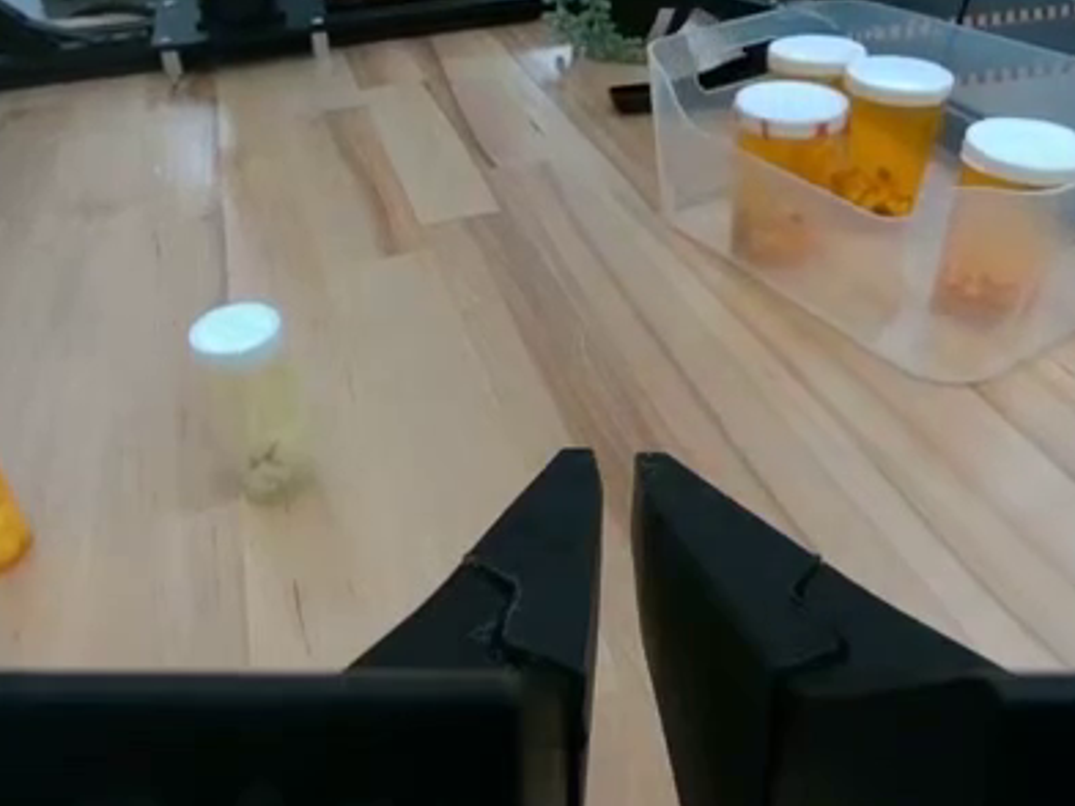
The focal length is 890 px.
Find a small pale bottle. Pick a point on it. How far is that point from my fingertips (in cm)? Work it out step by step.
Where the fingertips would meet: pixel (625, 482), depth ≈ 10.9 cm
Small pale bottle: pixel (250, 385), depth ≈ 26.8 cm
Forward = object depth - fingertip depth = 26.8 - 10.9 = 15.9 cm
Right of the fingertips ≈ -9.8 cm
Down from the fingertips ≈ -0.2 cm
Distance = √(forward² + right² + down²) = √(15.9² + (-9.8)² + (-0.2)²) = 18.7 cm
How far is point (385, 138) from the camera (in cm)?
54.3
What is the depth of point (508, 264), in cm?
41.4
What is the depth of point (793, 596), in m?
0.07
